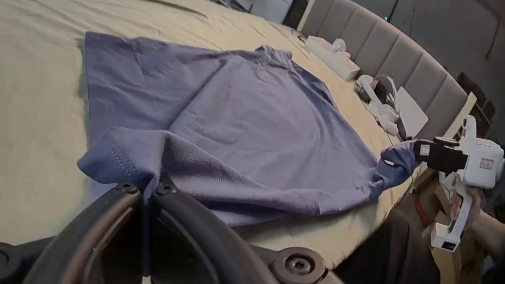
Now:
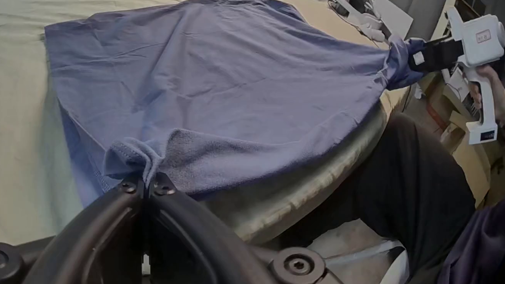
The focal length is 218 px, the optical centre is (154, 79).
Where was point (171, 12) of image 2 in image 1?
[213, 58]
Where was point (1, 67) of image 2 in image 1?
[27, 63]
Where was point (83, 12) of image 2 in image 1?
[125, 31]
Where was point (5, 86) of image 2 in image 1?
[27, 87]
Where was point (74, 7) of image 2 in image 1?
[117, 22]
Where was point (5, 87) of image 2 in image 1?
[26, 87]
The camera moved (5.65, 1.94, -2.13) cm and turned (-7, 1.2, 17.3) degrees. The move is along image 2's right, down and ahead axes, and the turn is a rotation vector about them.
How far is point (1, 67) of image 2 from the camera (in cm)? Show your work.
In image 1: (27, 63)
Lens distortion: too large to triangulate
Estimated depth ≈ 32.1 cm
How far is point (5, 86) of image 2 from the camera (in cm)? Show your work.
In image 1: (27, 87)
Lens distortion: too large to triangulate
Estimated depth ≈ 28.6 cm
